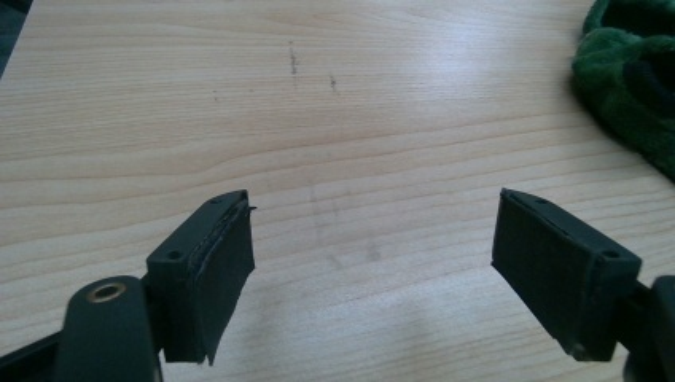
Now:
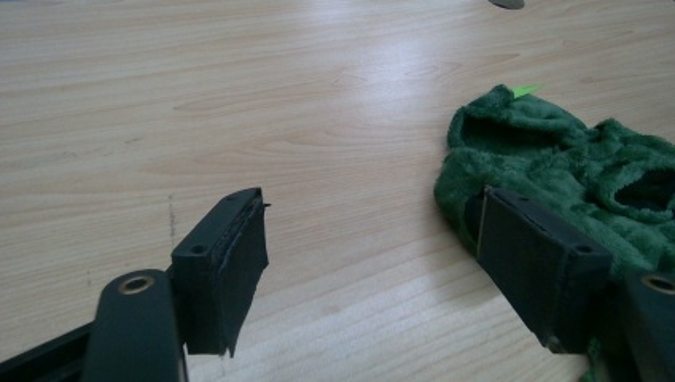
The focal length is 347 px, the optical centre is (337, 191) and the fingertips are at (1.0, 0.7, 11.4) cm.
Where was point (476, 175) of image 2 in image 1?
[634, 43]
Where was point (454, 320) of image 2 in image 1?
[589, 190]
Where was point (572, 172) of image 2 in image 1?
out of view
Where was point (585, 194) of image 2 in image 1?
out of view
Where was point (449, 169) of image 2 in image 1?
[593, 44]
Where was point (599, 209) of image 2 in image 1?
out of view
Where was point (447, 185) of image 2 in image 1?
[593, 56]
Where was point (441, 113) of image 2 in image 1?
[573, 9]
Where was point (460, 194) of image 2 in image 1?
[612, 62]
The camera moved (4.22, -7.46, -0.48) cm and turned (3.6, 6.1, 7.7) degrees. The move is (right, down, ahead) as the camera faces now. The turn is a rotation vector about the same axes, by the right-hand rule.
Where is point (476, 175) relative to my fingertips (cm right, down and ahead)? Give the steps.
Match in image 1: (634, 43)
Lens distortion: small
With the camera's turn undone = (634, 43) rotated by (-3.6, -6.1, -7.7) degrees = (551, 46)
Disparity in y = 46 - 175 = -129 px
Pixels from centre = 46 - 191 = -145 px
Depth = (focal length * move down - pixels from centre * move ahead) / disparity = (347 * (-7.46) - (-145) * (-0.48)) / (-129) = (-2588.62 - 69.6) / (-129) = -2658.22 / (-129) = 20.6 cm
Right of the camera = (x - centre x) * depth / focal length = (476 - 337) * 20.6 / 347 = 8.3 cm
Down from the camera = (y - centre y) * depth / focal length = (175 - 191) * 20.6 / 347 = -0.9 cm
From the fingertips = (right, down, depth) - fingertips = (8.3, -0.9, 20.6) - (1.0, 0.7, 11.4) = (7.3, -1.6, 9.2) cm
Would closing now pinch that exact spot? no
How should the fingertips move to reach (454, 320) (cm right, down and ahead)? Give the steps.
Match in image 1: (589, 190)
Lens distortion: small
With the camera's turn undone = (589, 190) rotated by (-3.6, -6.1, -7.7) degrees = (536, 182)
Disparity in y = 182 - 320 = -138 px
Pixels from centre = 182 - 191 = -9 px
Depth = (focal length * move down - pixels from centre * move ahead) / disparity = (347 * (-7.46) - (-9) * (-0.48)) / (-138) = (-2588.62 - 4.32) / (-138) = -2592.94 / (-138) = 18.8 cm
Right of the camera = (x - centre x) * depth / focal length = (454 - 337) * 18.8 / 347 = 6.3 cm
Down from the camera = (y - centre y) * depth / focal length = (320 - 191) * 18.8 / 347 = 7.0 cm
From the fingertips = (right, down, depth) - fingertips = (6.3, 7.0, 18.8) - (1.0, 0.7, 11.4) = (5.3, 6.3, 7.4) cm
Would closing now pinch that exact spot? no
